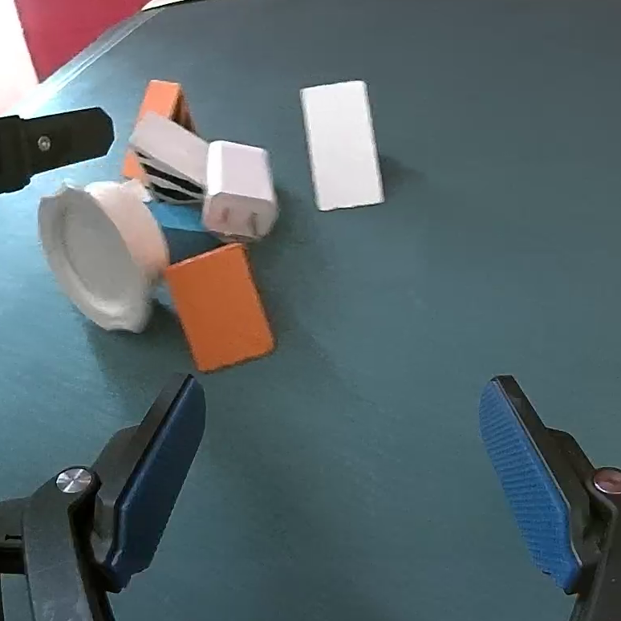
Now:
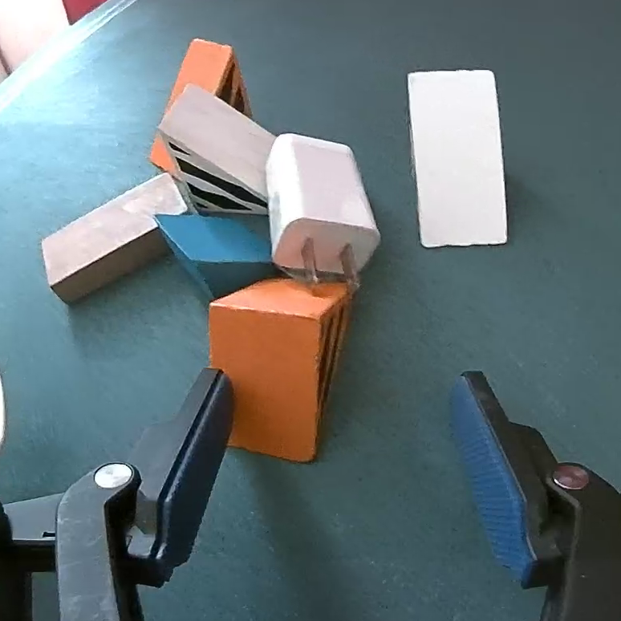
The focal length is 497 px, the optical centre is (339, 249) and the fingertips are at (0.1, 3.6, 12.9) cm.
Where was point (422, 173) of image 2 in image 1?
[317, 160]
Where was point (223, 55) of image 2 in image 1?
[173, 90]
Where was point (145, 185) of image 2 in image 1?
[119, 186]
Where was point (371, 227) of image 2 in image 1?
[271, 200]
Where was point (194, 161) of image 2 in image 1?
[155, 165]
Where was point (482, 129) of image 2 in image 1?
[359, 124]
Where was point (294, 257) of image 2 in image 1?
[219, 222]
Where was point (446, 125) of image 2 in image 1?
[332, 124]
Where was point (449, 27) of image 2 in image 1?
[358, 55]
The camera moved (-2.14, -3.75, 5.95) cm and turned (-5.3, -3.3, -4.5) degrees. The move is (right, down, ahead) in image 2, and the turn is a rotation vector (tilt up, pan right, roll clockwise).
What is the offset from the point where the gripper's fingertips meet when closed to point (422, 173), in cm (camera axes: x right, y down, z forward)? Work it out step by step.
Match in image 1: (317, 160)
Lens distortion: small
Corrected for the turn = (317, 160) rotated by (5.3, 3.3, 4.5) degrees = (354, 111)
Parallax in x = 354 - 422 = -68 px
Pixels from centre = 354 - 339 = 15 px
Depth = (focal length * move right - pixels from centre * move ahead) / parallax = (497 * (-2.14) - 15 * 5.95) / (-68) = (-1063.58 - 89.25) / (-68) = -1152.83 / (-68) = 17.0 cm
Right of the camera = (x - centre x) * depth / focal length = (422 - 339) * 17.0 / 497 = 2.8 cm
Down from the camera = (y - centre y) * depth / focal length = (173 - 249) * 17.0 / 497 = -2.6 cm
Offset = (right, down, depth) - fingertips = (2.8, -2.6, 17.0) - (0.1, 3.6, 12.9) = (2.7, -6.2, 4.1) cm
Would closing now pinch that exact spot? no
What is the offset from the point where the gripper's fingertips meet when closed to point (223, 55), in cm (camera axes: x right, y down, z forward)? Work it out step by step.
Match in image 1: (173, 90)
Lens distortion: too large to triangulate
Depth by eye ~ 18.7 cm
Right of the camera ~ -4.7 cm
Down from the camera ~ -7.9 cm
Offset = (right, down, depth) - fingertips = (-4.7, -7.9, 18.7) - (0.1, 3.6, 12.9) = (-4.8, -11.5, 5.8) cm
Would closing now pinch that exact spot? no
